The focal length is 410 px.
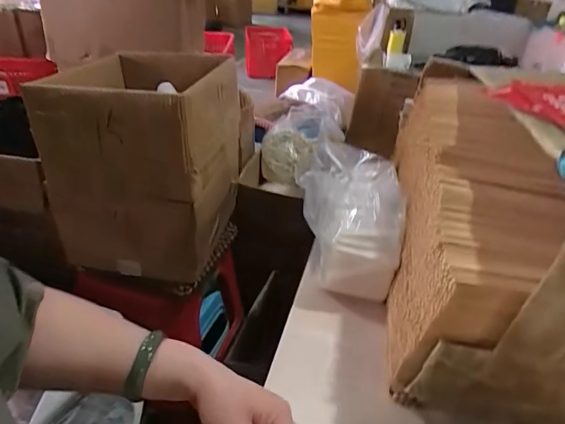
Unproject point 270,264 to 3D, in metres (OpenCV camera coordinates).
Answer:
(-0.035, 0.148, 1.156)

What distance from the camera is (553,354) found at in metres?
0.375

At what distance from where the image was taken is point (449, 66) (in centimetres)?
70.8

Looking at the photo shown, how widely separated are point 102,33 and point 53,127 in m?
0.672

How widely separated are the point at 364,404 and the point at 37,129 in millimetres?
679

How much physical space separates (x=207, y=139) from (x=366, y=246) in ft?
1.547

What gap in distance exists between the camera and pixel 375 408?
0.482 meters

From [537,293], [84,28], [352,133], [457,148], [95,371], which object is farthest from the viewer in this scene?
[84,28]

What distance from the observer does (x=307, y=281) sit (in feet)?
2.106

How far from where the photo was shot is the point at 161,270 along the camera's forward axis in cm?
80.7

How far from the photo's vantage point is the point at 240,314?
1.121 meters

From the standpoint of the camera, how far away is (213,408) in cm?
37.1

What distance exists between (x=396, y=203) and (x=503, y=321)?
273 millimetres

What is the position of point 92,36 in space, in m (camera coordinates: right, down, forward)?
(-0.585, -0.539, 1.248)

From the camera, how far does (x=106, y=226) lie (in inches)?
30.01

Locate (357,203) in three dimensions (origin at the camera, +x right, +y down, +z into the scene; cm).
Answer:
(11.5, -1.3, 62.4)

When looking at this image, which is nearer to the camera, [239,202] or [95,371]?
[95,371]

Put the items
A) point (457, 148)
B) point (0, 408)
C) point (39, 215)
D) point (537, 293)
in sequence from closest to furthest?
point (0, 408)
point (537, 293)
point (457, 148)
point (39, 215)

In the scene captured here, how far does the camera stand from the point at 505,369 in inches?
15.63

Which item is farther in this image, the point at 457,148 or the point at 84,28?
the point at 84,28

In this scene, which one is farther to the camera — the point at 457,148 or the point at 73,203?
the point at 73,203

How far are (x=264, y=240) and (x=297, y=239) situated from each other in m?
0.101

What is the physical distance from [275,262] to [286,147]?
0.344 m
